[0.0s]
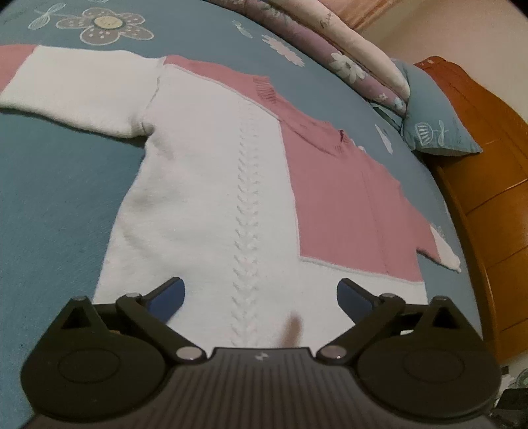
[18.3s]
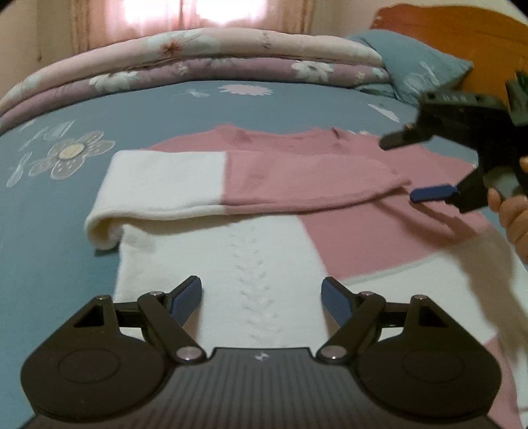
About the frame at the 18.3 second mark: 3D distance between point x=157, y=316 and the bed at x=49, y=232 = 0.218m
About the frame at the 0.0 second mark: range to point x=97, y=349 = 0.053m
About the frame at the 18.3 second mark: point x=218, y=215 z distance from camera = 0.214m
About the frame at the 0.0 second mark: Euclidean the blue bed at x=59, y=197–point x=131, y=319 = 0.112m
